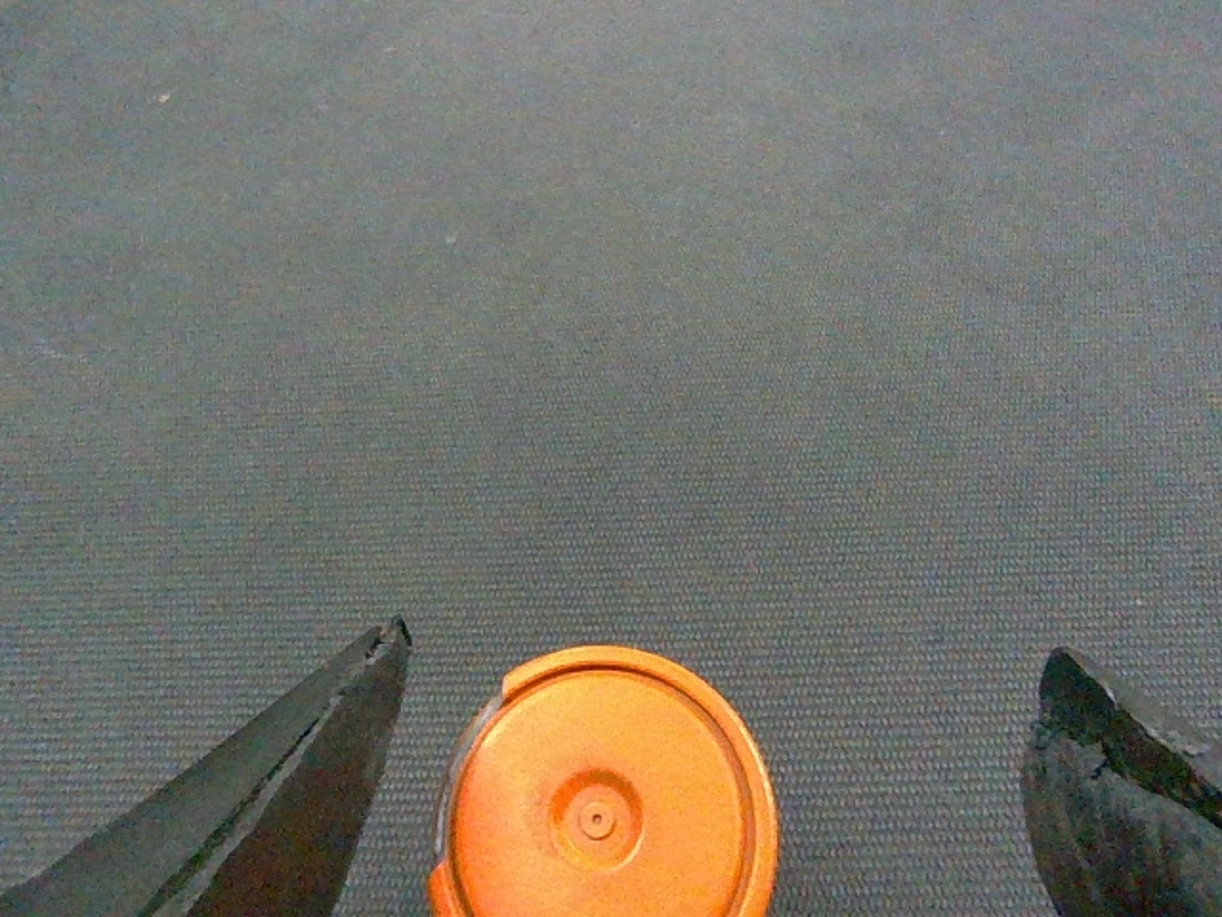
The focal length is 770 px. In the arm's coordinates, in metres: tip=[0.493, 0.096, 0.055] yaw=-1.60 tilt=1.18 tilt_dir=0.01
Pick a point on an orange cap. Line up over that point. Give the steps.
Orange cap: at (608, 795)
Where the gripper would land: (695, 669)
Gap right in the picture ≈ -0.012 m
Gap up in the picture ≈ -0.016 m
Picture right, in the arm's axes = (cos(yaw), sin(yaw)) = (cos(-1.60), sin(-1.60)) = (-0.029, -1.000)
Picture up, in the arm's axes = (-sin(yaw), cos(yaw)) = (1.000, -0.029)
Move = gap right × picture right + gap up × picture up = -0.012 × (-0.029, -1.000) + (-0.016) × (1.000, -0.029) = (-0.016, 0.012) m
Goal = tip + move = (0.493, 0.096) + (-0.016, 0.012) = (0.477, 0.108) m
Distance to move = √((-0.016)² + 0.012²) = 0.02000 m
Already lined up (within 0.02 m)? 0.02000 ≥ 0.02, so no
